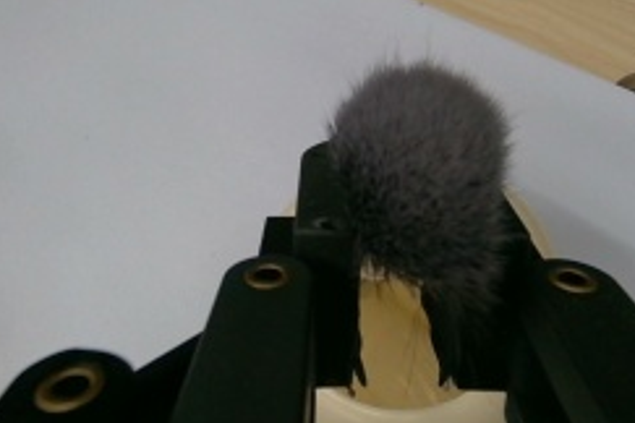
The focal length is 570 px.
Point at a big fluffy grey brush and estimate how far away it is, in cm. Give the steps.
Position in the image: (453, 150)
Opposite edges: (343, 187), (500, 194)
Apparent span = √((500 - 343)² + (194 - 187)²) = 157 px
Real span ≈ 2.3 cm
Depth = focal length · real span / apparent span = 570 · 2.3 / 157 = 8.4 cm
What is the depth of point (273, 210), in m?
0.31
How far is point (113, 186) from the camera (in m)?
0.34
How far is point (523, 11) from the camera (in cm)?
37.5
